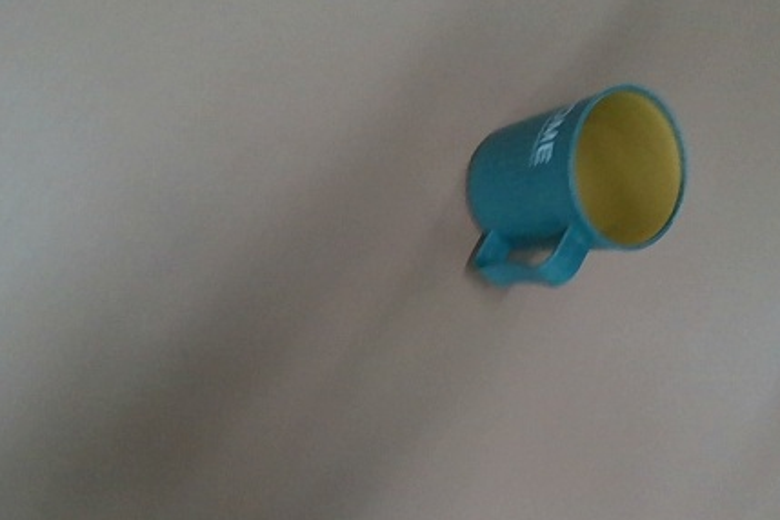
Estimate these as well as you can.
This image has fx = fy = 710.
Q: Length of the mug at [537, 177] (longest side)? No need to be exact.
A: approx. 12 centimeters
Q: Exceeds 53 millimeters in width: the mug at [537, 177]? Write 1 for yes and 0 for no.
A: 1
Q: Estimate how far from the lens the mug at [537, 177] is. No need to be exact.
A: approx. 35 centimeters
